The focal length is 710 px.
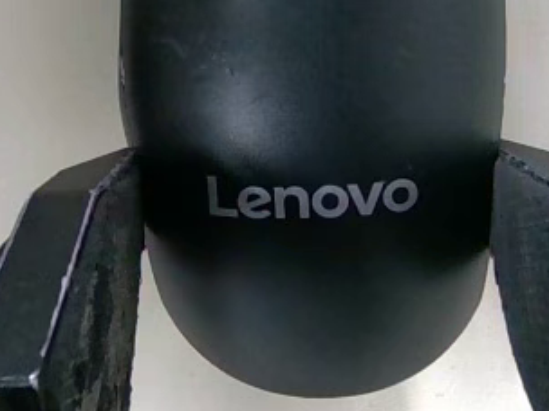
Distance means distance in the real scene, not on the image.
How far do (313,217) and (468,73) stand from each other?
28mm

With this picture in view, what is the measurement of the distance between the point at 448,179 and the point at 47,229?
50mm

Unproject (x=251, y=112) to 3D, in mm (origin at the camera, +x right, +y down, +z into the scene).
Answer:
(-3, -12, 87)

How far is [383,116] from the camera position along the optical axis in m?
0.087

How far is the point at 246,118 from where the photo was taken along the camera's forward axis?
8.7cm

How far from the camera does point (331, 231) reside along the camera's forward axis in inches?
3.48

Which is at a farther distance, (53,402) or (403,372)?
(403,372)

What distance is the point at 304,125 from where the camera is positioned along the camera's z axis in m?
0.086

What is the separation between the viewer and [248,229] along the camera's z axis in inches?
3.52

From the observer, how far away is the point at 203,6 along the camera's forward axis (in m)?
0.089

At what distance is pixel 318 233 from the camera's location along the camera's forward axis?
88 mm

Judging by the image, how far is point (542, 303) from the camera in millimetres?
80

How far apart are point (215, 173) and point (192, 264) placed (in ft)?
0.045

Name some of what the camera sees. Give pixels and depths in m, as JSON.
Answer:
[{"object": "mouse cover", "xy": [311, 18], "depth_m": 0.086}]

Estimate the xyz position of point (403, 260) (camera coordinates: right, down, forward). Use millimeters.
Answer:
(16, 7, 91)

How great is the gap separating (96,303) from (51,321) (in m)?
0.011

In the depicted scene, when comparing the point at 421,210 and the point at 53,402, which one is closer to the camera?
the point at 53,402
